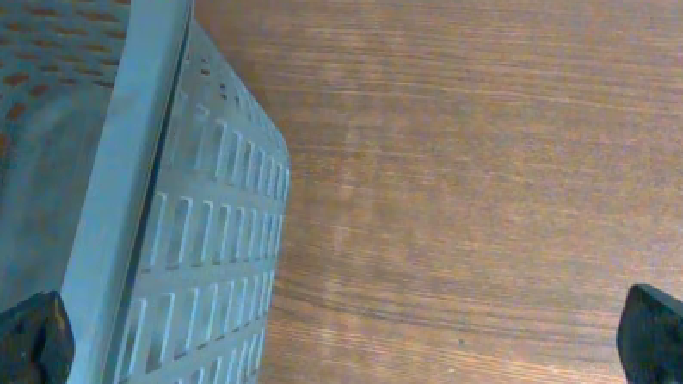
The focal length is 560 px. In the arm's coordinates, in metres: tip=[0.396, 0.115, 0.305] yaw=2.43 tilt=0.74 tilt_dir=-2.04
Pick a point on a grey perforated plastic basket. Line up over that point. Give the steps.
Grey perforated plastic basket: at (43, 148)
Spot straight below the gripper: (442, 281)
Error right in the picture ≈ -0.315 m
Error up in the picture ≈ 0.099 m
Picture right, in the arm's axes = (cos(yaw), sin(yaw)) = (cos(2.43), sin(2.43)) = (-0.757, 0.653)
Picture up, in the arm's axes = (-sin(yaw), cos(yaw)) = (-0.653, -0.757)
Move = error right × picture right + error up × picture up = -0.315 × (-0.757, 0.653) + 0.099 × (-0.653, -0.757) = (0.174, -0.281) m
Goal = tip + move = (0.396, 0.115) + (0.174, -0.281) = (0.570, -0.166) m
Length of the move = √(0.174² + (-0.281)²) = 0.331 m
Lined up already (within 0.02 m)? 0.331 ≥ 0.02, so no
